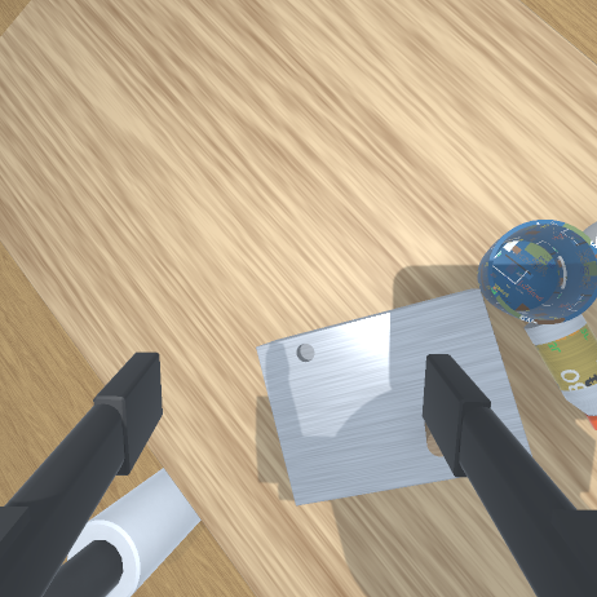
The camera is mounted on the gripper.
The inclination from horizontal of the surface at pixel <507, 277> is 0°.
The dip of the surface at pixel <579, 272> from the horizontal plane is 87°.
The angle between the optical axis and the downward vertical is 14°.
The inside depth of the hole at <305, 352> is 1.4 cm.
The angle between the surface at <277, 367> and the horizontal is 0°.
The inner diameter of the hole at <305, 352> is 1.6 cm.
